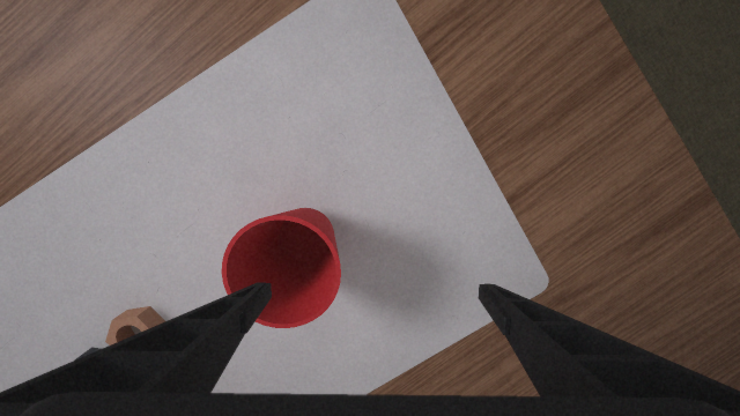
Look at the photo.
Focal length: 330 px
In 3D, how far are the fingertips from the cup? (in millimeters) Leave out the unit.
168
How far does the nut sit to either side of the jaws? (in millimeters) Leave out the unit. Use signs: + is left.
216
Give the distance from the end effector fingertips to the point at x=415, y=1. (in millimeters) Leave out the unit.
256
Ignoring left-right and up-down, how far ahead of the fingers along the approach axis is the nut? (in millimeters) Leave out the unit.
137
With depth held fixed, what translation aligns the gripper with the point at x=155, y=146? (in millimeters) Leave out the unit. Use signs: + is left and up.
193, 61
